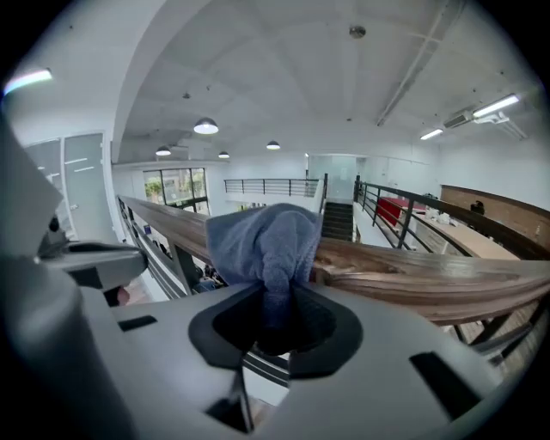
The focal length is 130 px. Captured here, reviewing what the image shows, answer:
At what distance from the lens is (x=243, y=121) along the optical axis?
4.664m

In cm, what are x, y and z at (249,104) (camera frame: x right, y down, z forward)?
(-91.9, -374.1, 354.4)

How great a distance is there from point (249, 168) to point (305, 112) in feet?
14.162

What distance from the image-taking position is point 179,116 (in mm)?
3151

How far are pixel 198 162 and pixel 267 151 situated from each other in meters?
3.934

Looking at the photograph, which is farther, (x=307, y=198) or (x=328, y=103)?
(x=307, y=198)

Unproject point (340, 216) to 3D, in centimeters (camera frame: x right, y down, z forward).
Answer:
(265.8, 4.9, 506.0)

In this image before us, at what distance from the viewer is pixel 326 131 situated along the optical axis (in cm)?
490.2

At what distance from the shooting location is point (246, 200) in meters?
7.851

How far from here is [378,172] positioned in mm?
4989

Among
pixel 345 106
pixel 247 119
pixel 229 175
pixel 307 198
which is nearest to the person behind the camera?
pixel 345 106

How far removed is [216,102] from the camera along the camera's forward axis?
3.092m

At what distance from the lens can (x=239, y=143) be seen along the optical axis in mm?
6597

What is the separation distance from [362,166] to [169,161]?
376.71 inches

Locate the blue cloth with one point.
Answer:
(259, 241)

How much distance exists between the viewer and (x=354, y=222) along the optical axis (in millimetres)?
4676

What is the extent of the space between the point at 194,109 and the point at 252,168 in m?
4.358

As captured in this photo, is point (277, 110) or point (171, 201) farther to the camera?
point (171, 201)
